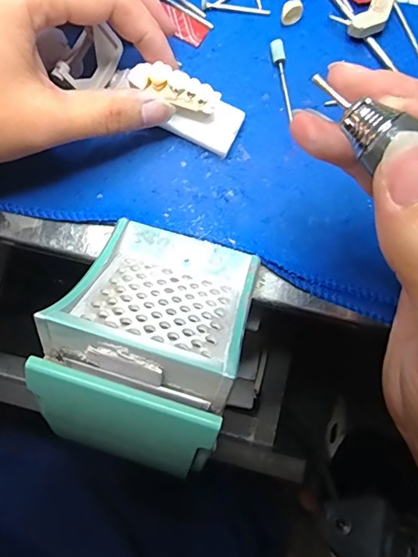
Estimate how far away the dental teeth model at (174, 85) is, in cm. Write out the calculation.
Edges: (132, 68), (216, 106)
Physical span ≈ 4.6 cm
Apparent span = sqrt((216 - 132)^2 + (106 - 68)^2) = 92 px
Focal length ≈ 440 px
Depth = focal length * physical span / apparent span = 440 * 4.6 / 92 = 22.0 cm
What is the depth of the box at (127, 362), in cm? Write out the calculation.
Edges: (168, 230), (102, 451)
Physical span ≈ 9.9 cm
Apparent span = sqrt((168 - 102)^2 + (451 - 230)^2) = 231 px
Depth = focal length * physical span / apparent span = 440 * 9.9 / 231 = 18.9 cm
